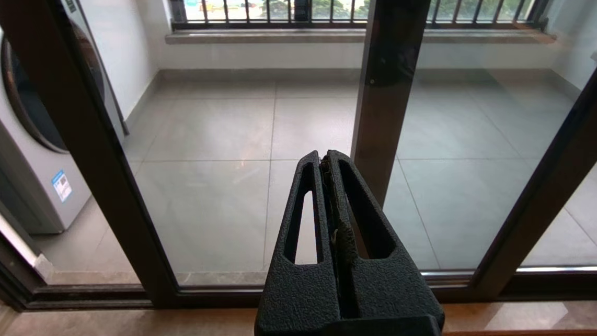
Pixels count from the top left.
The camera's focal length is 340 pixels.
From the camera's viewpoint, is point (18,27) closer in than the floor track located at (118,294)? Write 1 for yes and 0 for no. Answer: 1
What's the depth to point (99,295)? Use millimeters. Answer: 1050mm
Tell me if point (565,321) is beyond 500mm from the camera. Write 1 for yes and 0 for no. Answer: 1
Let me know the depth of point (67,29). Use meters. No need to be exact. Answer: 0.49m
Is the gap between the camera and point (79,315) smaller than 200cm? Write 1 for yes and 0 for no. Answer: 1
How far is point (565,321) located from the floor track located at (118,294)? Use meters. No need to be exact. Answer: 1.38m
